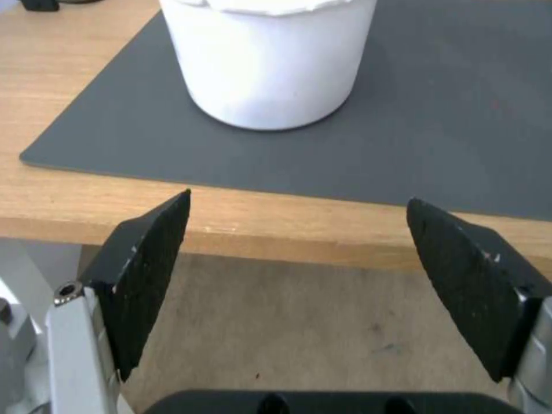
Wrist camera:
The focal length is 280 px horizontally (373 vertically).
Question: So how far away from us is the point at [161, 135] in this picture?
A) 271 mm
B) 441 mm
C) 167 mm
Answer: A) 271 mm

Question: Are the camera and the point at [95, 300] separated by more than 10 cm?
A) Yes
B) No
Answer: B) No

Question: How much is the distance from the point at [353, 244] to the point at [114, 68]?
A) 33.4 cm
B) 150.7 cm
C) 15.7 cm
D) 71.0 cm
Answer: A) 33.4 cm

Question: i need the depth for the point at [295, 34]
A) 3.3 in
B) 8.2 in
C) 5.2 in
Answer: B) 8.2 in

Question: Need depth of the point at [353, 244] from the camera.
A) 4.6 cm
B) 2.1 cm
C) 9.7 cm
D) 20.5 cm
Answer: D) 20.5 cm

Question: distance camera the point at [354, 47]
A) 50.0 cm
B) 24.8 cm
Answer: B) 24.8 cm

